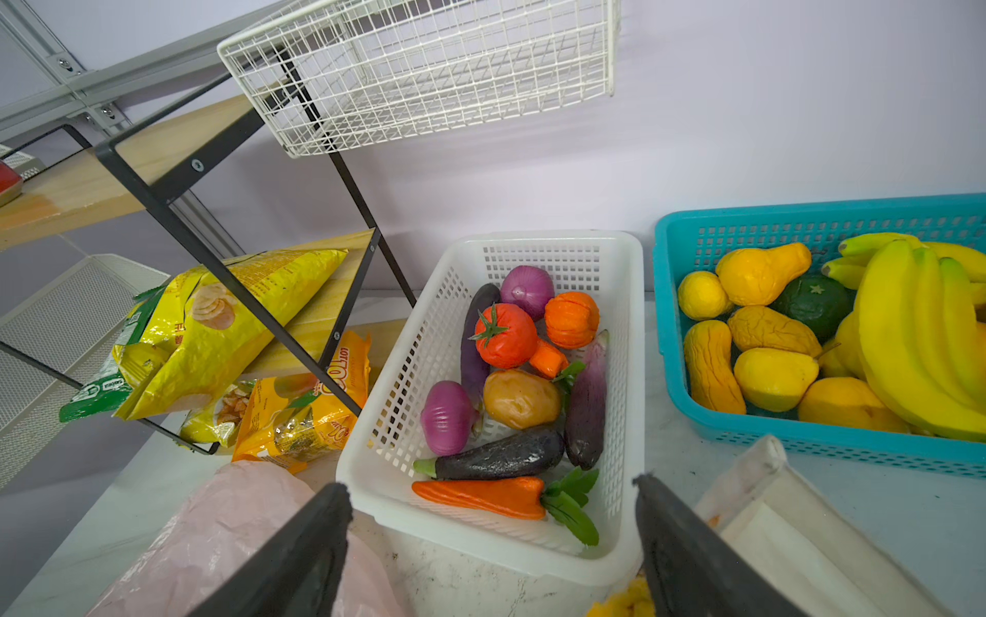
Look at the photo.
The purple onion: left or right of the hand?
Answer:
left
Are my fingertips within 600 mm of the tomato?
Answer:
yes
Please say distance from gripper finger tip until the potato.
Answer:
287 mm
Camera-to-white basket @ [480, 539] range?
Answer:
257 mm
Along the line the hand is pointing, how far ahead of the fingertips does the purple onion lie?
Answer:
213 mm
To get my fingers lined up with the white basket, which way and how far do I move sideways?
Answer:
2 mm left
